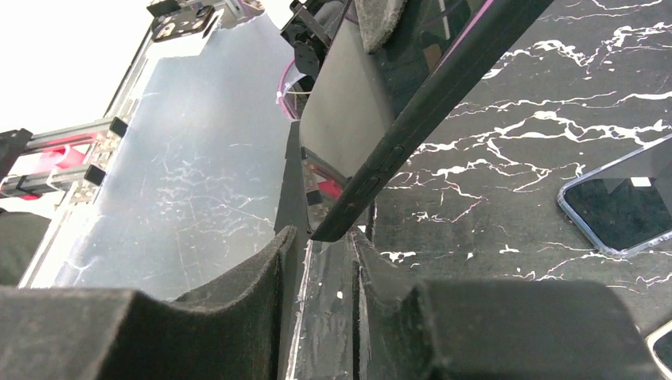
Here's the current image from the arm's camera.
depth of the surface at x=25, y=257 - 72.2 centimeters.
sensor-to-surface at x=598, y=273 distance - 28.4 centimeters.
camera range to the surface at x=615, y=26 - 38.9 centimeters.
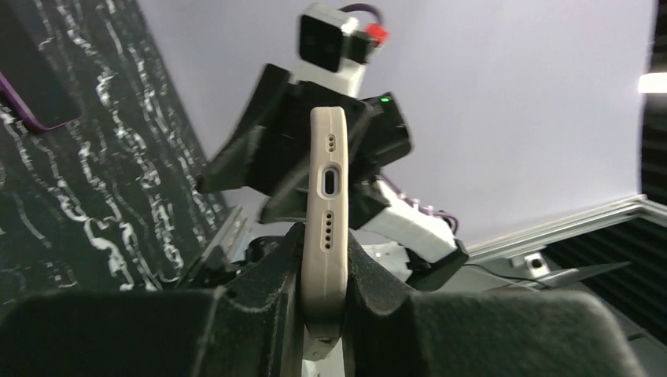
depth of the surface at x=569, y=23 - 66.5 centimeters.
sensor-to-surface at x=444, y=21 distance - 66.9 centimeters.
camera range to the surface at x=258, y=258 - 49.5 centimeters.
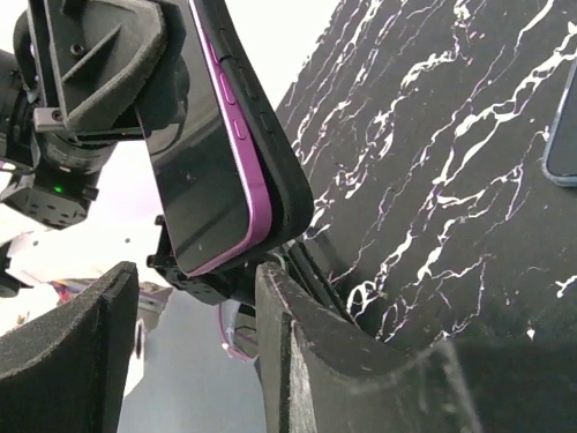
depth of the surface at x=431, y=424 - 3.8 centimeters.
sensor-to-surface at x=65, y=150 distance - 31.0 centimeters.
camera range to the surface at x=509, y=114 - 39.3 centimeters.
